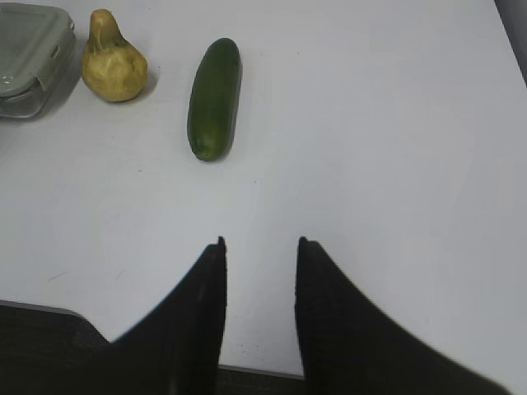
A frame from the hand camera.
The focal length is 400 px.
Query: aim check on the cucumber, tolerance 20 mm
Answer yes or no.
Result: no
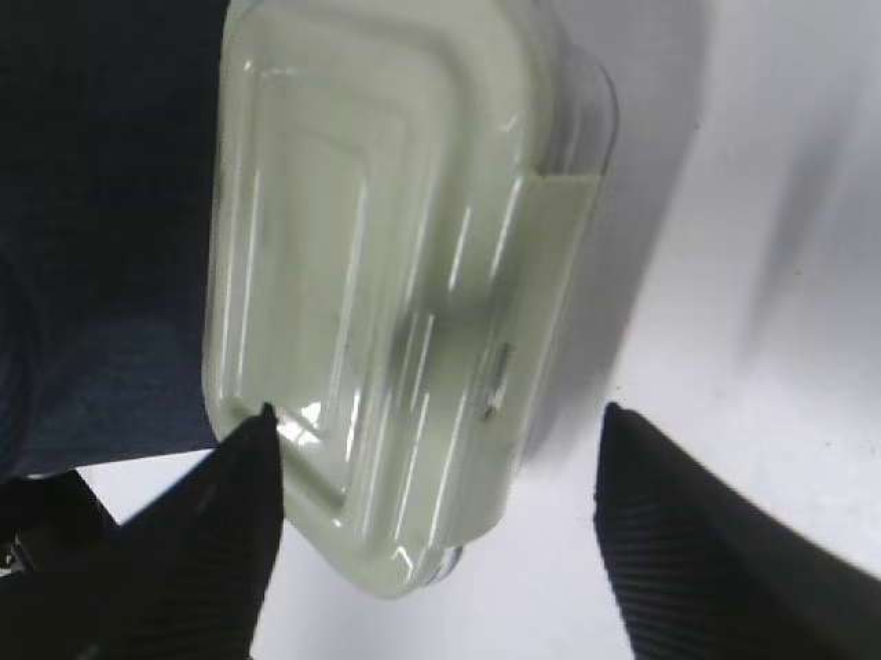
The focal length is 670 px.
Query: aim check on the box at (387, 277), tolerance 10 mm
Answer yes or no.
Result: no
